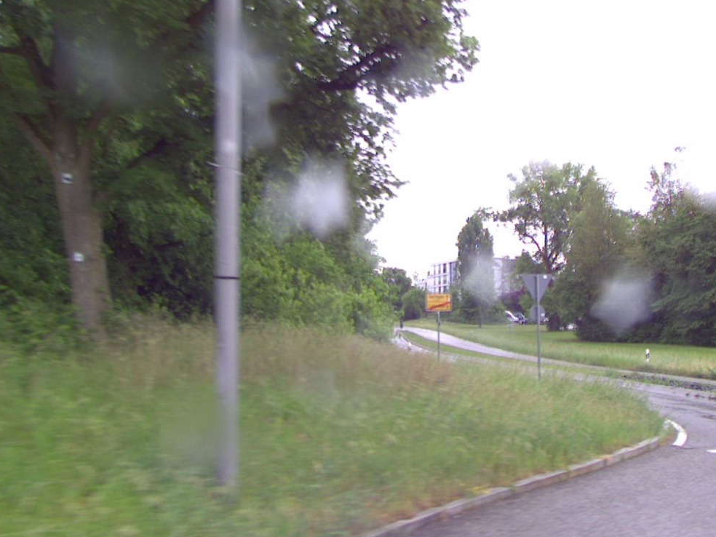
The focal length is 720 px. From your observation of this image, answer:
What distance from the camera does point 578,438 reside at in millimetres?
7563

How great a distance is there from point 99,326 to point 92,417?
5.40m

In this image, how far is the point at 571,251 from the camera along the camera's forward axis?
71573 millimetres

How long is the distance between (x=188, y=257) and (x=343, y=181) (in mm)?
10905

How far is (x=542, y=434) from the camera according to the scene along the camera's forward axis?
7.46 metres

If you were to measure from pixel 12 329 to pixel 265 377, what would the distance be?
3.75 meters

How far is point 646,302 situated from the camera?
201 feet

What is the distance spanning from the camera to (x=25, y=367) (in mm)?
6961

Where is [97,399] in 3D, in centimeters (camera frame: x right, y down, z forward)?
(-211, 104, 601)

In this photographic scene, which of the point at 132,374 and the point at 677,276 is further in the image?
the point at 677,276

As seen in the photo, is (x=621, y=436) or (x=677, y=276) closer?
(x=621, y=436)

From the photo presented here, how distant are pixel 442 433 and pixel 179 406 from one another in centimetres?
250

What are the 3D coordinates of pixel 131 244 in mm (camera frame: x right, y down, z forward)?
(-6224, -618, 20642)

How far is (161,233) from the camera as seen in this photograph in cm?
2075

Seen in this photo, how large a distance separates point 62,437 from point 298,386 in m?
3.14

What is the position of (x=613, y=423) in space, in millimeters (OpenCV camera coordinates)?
(3373, 1954, 9193)

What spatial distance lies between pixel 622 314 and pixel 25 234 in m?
58.6

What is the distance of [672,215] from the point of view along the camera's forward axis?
55471 mm

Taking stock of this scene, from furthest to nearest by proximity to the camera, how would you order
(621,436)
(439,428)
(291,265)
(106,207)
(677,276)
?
(677,276) > (291,265) > (106,207) > (621,436) > (439,428)

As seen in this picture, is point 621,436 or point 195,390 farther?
point 621,436

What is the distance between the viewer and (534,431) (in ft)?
21.2

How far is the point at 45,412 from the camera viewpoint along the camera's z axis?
18.3ft

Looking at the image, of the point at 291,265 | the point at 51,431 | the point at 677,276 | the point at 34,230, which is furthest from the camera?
the point at 677,276
